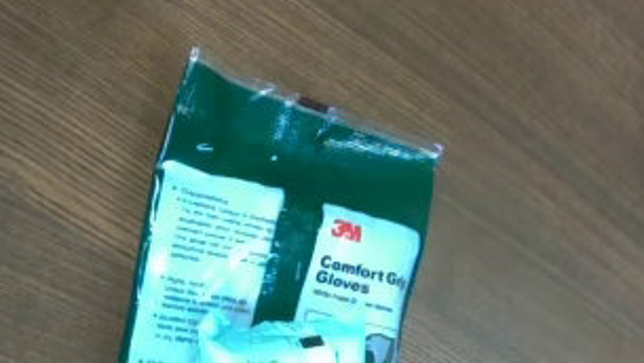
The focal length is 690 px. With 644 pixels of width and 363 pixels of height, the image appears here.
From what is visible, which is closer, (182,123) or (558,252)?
(182,123)

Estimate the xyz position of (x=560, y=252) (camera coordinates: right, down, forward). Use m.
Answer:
(0.128, 0.039, 0.386)

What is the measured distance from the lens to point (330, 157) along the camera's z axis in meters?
0.30

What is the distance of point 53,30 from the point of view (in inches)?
10.22

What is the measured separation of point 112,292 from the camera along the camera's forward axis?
0.26 m

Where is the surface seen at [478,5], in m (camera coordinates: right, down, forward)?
(0.077, -0.087, 0.365)

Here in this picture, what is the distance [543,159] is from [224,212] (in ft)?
0.63

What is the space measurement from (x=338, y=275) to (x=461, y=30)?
5.64 inches

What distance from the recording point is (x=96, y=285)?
260mm

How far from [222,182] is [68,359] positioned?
3.66 inches

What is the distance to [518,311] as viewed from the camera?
1.212 ft

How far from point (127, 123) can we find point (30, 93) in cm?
3.8

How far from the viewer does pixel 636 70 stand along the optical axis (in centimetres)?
42.1

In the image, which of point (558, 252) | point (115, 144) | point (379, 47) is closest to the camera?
point (115, 144)

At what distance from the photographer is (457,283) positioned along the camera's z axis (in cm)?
35.0

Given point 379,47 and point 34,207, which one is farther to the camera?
point 379,47

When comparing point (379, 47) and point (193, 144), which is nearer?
point (193, 144)

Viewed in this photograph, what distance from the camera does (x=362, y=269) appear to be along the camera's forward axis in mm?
305

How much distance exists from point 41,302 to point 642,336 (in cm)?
34.2

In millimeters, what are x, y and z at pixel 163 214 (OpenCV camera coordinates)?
(-62, 13, 263)

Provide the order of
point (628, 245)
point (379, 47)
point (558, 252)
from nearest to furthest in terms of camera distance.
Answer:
1. point (379, 47)
2. point (558, 252)
3. point (628, 245)

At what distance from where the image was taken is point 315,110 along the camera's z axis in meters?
0.30

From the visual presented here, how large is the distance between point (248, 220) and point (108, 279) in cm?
6.1
